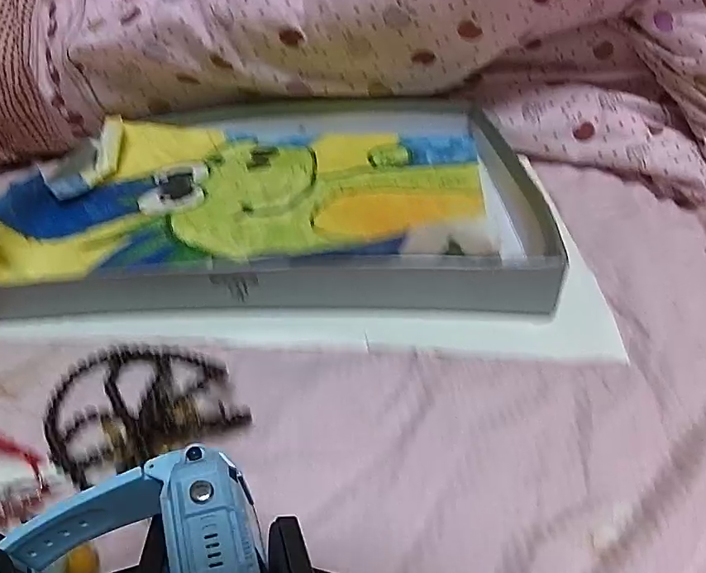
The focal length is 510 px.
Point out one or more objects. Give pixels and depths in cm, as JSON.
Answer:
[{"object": "blue watch", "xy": [210, 546], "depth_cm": 8.5}]

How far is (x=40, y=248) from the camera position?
32.5 centimetres

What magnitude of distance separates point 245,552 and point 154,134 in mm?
432

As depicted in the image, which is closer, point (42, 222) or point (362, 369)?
point (362, 369)

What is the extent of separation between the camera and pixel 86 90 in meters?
0.40

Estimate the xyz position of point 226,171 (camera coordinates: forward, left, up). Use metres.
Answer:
(0.405, 0.099, 0.097)

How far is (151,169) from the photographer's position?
0.42 m

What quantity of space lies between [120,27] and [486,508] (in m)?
0.43

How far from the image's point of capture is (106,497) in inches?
3.93

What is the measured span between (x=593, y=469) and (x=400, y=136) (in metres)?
0.32

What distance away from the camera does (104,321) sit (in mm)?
260

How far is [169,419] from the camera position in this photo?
0.650 feet

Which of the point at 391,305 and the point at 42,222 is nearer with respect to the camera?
the point at 391,305

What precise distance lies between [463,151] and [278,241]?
7.42 inches

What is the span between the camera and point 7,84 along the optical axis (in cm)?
40.5

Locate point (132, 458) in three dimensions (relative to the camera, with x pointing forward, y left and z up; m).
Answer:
(0.181, 0.087, -0.068)

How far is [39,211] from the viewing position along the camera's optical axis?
338 mm

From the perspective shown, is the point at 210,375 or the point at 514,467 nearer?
the point at 514,467
